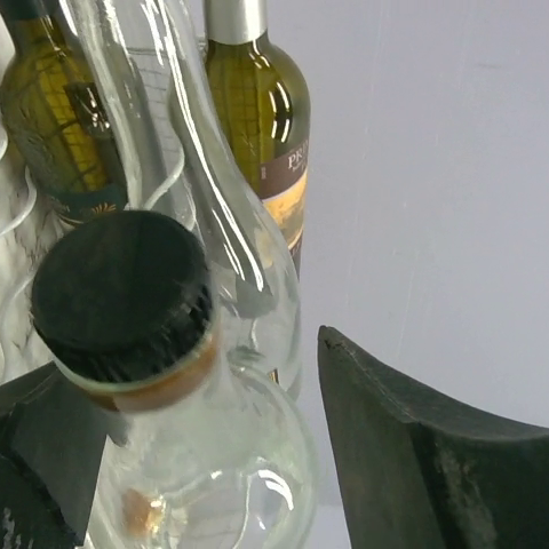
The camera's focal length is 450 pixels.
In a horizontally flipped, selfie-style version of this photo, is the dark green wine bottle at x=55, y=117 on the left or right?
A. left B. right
B
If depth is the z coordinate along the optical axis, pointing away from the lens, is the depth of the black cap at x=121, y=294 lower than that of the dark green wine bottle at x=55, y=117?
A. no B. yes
B
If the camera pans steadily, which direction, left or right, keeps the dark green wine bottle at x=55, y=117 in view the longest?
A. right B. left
B
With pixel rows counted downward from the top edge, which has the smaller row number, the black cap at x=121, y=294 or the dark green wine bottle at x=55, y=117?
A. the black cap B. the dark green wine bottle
B
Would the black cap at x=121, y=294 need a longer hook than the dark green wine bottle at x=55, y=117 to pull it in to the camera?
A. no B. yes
A
